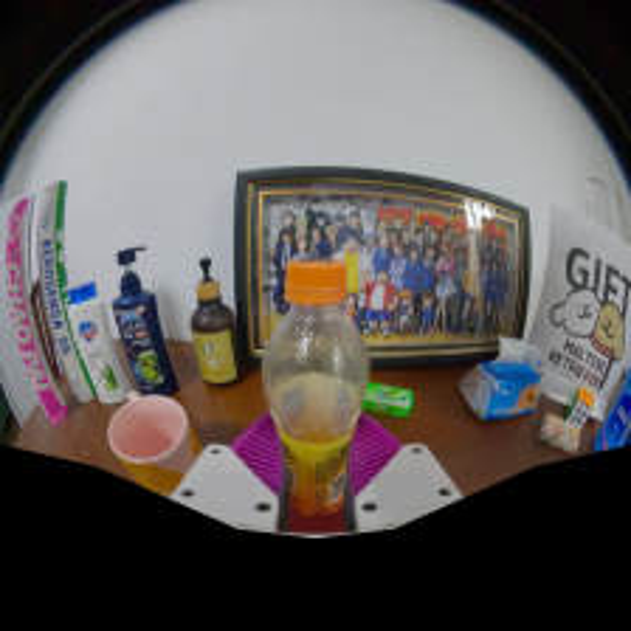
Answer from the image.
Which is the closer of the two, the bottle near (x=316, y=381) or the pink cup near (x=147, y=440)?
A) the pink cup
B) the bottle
B) the bottle
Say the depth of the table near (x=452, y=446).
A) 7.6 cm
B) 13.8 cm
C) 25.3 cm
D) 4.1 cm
C) 25.3 cm
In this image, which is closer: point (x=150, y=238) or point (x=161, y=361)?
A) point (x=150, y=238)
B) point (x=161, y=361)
B) point (x=161, y=361)
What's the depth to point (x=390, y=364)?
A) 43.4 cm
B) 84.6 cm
A) 43.4 cm
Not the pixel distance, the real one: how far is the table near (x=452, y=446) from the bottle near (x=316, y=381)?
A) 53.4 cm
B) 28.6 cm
B) 28.6 cm
